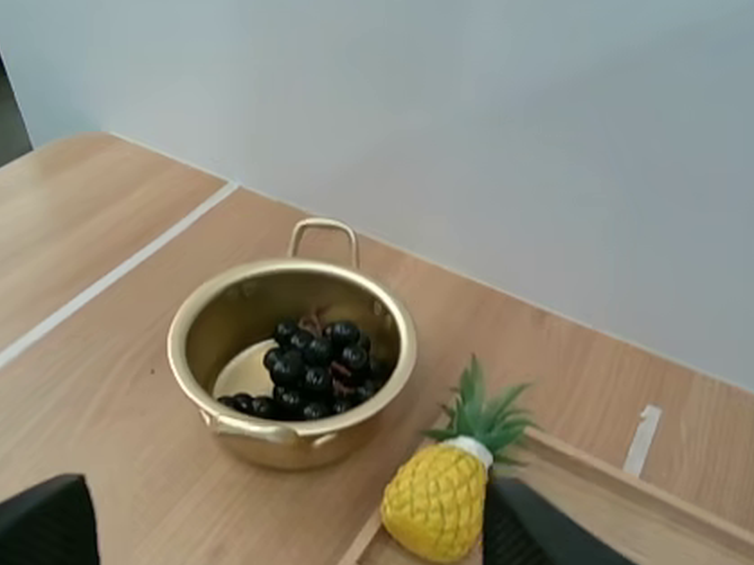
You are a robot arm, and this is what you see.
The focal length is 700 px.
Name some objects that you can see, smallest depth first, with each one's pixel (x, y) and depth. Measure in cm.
- yellow toy pineapple: [432, 504], 38.9 cm
- gold metal pot: [218, 337], 51.7 cm

